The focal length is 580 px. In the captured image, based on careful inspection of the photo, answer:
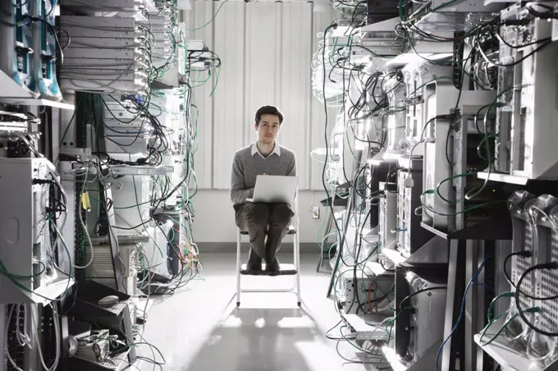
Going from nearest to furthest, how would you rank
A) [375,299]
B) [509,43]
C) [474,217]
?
[509,43] → [474,217] → [375,299]

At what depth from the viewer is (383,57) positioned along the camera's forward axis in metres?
3.18

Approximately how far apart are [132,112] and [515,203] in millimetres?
2323

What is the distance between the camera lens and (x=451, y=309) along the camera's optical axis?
2309 millimetres

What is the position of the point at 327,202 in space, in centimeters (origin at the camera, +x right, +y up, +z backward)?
(45, -16, -534)

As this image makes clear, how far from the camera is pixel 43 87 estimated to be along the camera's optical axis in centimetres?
224

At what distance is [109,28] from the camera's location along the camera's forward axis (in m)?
2.65

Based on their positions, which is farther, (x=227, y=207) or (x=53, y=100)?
(x=227, y=207)

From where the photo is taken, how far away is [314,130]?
6.27 metres

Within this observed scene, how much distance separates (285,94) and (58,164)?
3.74 meters

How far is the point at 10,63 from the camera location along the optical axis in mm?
1998

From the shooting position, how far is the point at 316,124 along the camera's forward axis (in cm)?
627

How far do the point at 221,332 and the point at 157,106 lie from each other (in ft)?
5.18

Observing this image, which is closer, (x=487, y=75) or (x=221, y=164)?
(x=487, y=75)

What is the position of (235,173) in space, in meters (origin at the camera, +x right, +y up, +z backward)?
(-0.33, 0.09, -4.45)

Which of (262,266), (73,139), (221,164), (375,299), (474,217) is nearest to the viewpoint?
(474,217)

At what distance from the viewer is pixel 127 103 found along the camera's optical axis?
3482 mm

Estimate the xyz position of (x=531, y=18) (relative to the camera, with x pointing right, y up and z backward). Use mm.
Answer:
(719, 476, -1639)

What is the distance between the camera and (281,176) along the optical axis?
4051 mm

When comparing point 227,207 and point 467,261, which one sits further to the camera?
point 227,207

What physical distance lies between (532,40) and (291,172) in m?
2.99

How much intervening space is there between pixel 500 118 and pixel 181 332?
2.53 m

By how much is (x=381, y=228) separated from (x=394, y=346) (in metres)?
0.75
